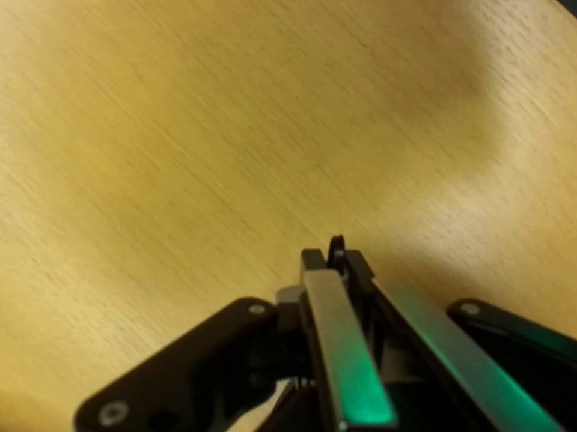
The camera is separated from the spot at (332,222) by 27.6 centimetres.
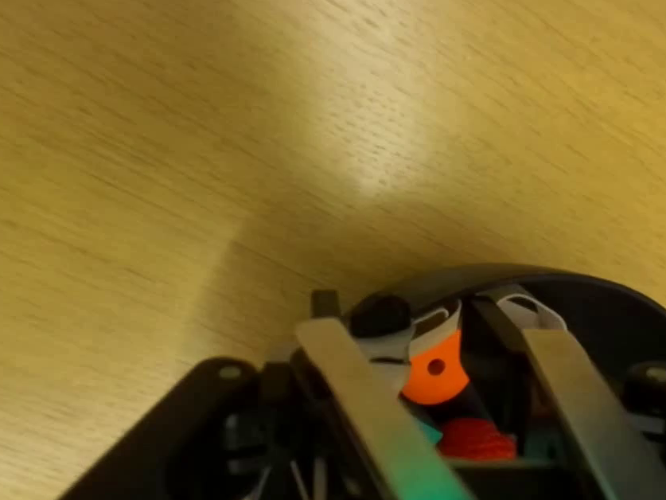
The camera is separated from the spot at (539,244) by 25.0 centimetres.
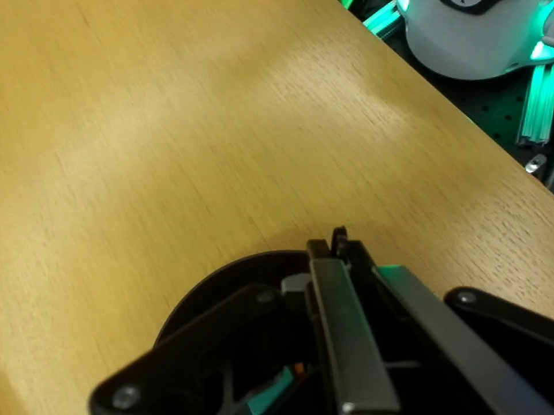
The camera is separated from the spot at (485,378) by 8.2 centimetres.
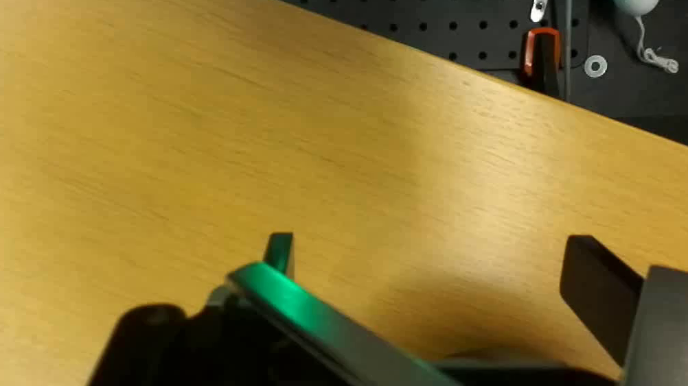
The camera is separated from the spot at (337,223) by 30.7 centimetres.
